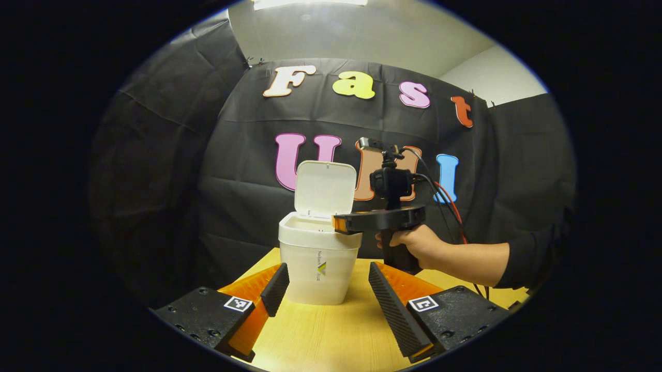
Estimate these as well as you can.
Which one's nearer, the surface at [467, 150] or the surface at [422, 298]?
Answer: The surface at [422, 298].
What's the additional depth of the surface at [255, 163] compared with the surface at [301, 221]?
Answer: ~0.208 meters.
How far is the surface at [467, 150] to the surface at [196, 137]?
Answer: ~1.436 meters.
depth from camera for the surface at [265, 211]
Answer: ~0.721 meters.
Camera-to-surface at [376, 158] range?
Answer: ~0.671 meters.
How far is the surface at [196, 137] from where the picture was taken?
Answer: ~0.570 meters.
